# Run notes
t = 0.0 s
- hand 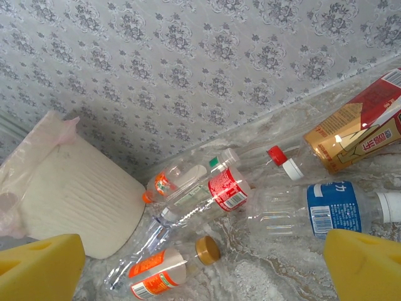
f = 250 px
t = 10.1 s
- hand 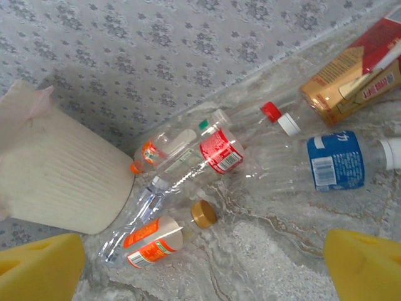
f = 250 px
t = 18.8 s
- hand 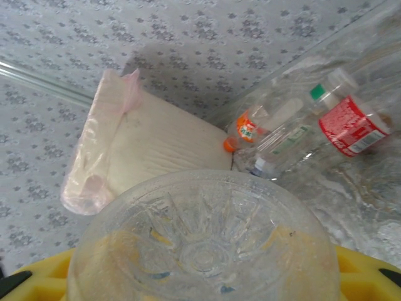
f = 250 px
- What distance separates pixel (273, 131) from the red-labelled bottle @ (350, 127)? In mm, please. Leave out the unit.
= 144
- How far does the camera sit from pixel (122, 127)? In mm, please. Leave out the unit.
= 412
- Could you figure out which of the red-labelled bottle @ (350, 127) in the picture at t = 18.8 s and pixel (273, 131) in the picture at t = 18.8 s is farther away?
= pixel (273, 131) in the picture at t = 18.8 s
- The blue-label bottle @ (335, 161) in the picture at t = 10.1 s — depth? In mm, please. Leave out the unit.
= 237
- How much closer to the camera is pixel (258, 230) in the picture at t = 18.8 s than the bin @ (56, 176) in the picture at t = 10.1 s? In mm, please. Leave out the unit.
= 362
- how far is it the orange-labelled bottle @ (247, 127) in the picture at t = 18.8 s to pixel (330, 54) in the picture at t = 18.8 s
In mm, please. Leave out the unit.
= 179
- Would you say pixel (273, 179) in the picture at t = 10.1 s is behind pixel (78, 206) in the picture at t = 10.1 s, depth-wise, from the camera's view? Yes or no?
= No
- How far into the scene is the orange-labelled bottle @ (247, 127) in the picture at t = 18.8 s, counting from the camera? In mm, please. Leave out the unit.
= 450
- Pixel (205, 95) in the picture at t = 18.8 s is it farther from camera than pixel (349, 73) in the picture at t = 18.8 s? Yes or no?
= Yes
